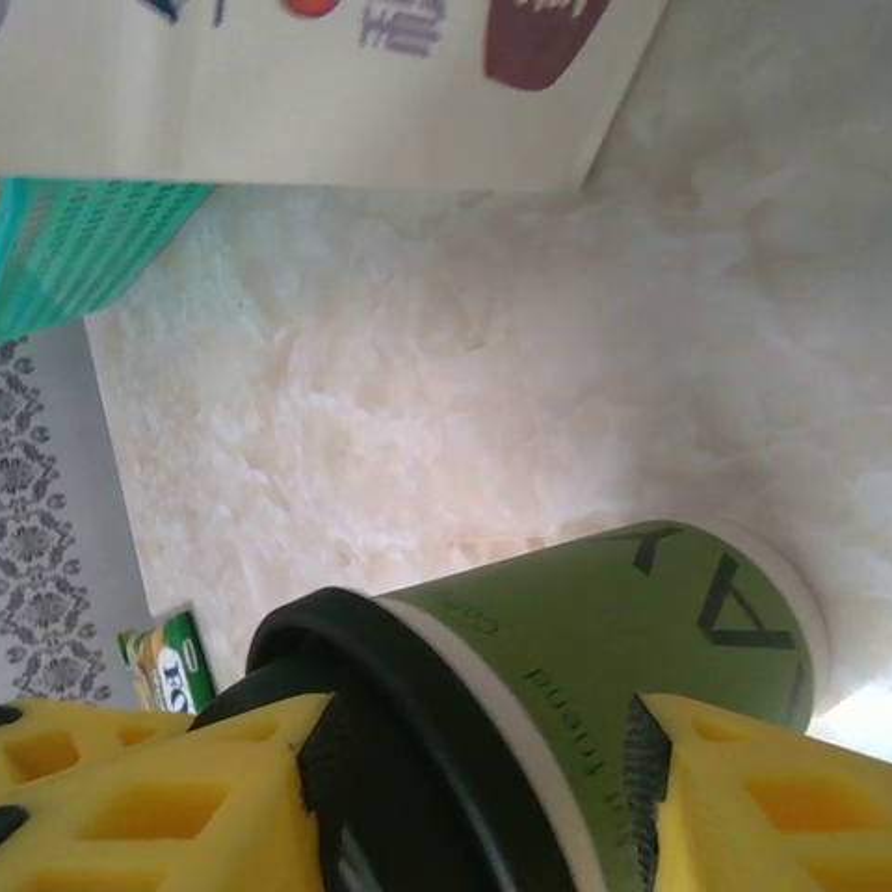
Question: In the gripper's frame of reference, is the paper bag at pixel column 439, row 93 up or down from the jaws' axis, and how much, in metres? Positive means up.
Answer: 0.074

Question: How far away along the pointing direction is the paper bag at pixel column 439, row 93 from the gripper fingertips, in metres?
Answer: 0.094

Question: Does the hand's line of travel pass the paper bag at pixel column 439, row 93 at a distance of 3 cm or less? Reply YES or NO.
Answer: NO

